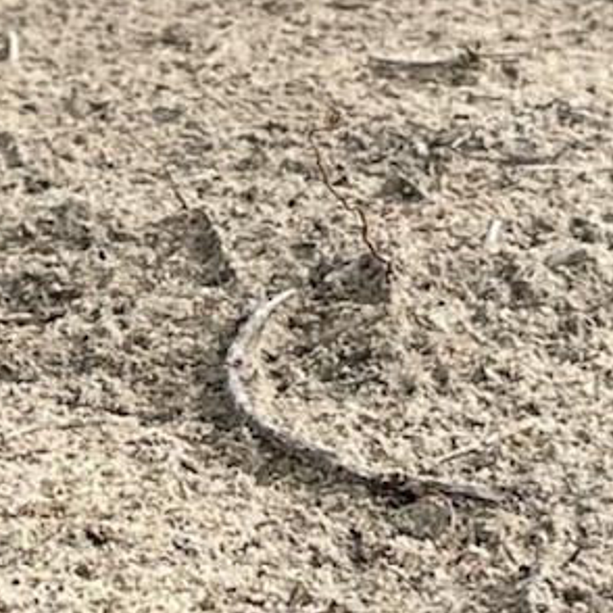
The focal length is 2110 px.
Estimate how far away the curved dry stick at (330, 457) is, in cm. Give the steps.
Edges: (283, 289), (501, 506)
Real size ~ 21.1 cm
Size in the image = sqrt((501 - 283)**2 + (506 - 289)**2) = 308 px
Distance = focal length * real size / size in the image = 2110 * 21.1 / 308 = 144.5 cm
